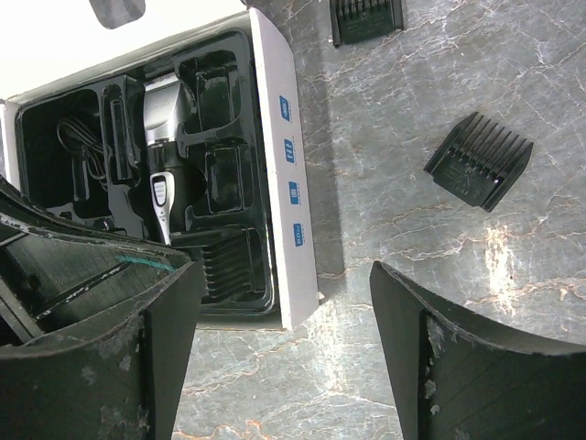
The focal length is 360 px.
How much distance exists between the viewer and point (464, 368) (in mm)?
71

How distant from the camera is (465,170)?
22.5 centimetres

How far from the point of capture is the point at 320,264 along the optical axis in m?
0.277

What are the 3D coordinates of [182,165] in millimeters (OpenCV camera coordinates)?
(-82, -42, 270)

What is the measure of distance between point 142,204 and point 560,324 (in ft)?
0.990

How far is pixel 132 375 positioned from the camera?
0.272 feet

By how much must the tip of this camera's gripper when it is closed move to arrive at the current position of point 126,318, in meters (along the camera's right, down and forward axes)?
(-0.039, 0.003, -0.061)

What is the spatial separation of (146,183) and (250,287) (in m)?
0.122

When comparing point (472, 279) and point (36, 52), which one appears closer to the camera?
point (472, 279)

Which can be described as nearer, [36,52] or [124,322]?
[124,322]

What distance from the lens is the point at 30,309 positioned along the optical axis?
0.559 ft

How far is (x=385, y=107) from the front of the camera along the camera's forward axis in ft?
0.831

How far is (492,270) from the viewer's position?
9.10 inches

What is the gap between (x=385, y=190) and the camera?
0.256 metres

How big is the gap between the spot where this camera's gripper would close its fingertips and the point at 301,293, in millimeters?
98

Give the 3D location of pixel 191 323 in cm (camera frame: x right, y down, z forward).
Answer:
(-3.7, 3.8, 13.2)

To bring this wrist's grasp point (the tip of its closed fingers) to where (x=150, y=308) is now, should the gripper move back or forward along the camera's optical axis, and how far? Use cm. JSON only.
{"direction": "back", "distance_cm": 5.3}

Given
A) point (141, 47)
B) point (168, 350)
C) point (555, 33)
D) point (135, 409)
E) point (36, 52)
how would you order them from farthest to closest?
point (36, 52) → point (141, 47) → point (555, 33) → point (168, 350) → point (135, 409)

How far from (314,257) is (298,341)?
7.1 cm

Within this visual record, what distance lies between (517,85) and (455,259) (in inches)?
4.58

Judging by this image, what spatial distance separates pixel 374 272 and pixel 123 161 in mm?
233

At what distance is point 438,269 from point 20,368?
23.9cm

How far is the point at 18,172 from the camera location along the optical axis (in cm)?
32.8

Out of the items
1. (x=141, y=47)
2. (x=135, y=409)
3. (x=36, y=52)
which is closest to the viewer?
(x=135, y=409)

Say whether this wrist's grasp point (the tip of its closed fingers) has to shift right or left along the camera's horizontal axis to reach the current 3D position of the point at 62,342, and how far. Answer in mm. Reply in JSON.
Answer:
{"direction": "left", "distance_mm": 44}

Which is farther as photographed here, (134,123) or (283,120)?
(134,123)

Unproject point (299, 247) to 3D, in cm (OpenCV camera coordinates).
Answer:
(0.6, 1.8, 24.8)
